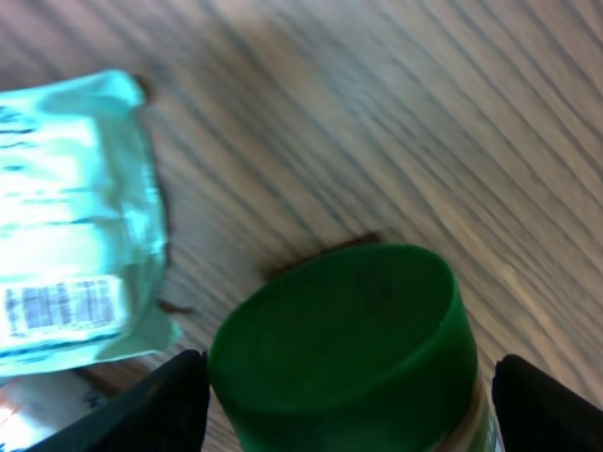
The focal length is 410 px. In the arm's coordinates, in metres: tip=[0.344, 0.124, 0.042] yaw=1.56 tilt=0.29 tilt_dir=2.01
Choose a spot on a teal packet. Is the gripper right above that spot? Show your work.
Teal packet: pixel (62, 230)
Spot straight below the gripper: (354, 374)
Gap right in the image ≈ -0.066 m
Gap up in the image ≈ 0.030 m
Image right, in the arm's axes = (cos(yaw), sin(yaw)) = (cos(1.56), sin(1.56)) = (0.011, 1.000)
Image up, in the arm's axes = (-sin(yaw), cos(yaw)) = (-1.000, 0.011)
Move = gap right · image right + gap up · image up = -0.066 · (0.011, 1.000) + 0.030 · (-1.000, 0.011) = (-0.031, -0.066) m
Goal = tip + move = (0.344, 0.124) + (-0.031, -0.066) = (0.313, 0.058) m
Distance to move = √((-0.031)² + (-0.066)²) = 0.073 m
Lined up (within 0.02 m)? 0.073 ≥ 0.02, so no
